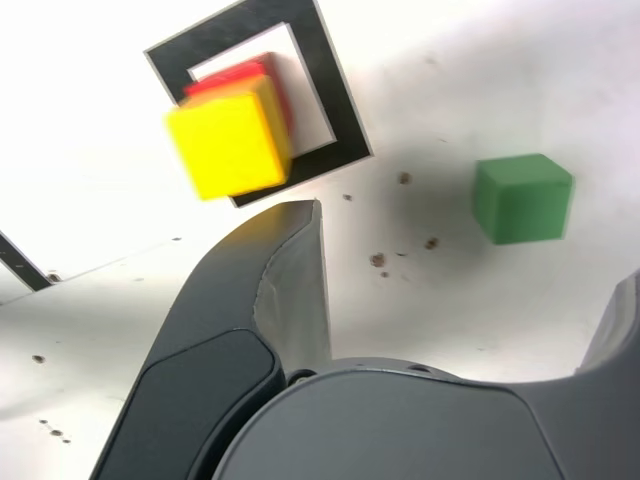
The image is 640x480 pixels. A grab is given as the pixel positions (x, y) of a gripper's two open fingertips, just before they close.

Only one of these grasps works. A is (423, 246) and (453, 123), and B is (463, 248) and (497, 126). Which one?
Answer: B

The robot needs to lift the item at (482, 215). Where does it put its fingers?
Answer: [[457, 237], [573, 138]]

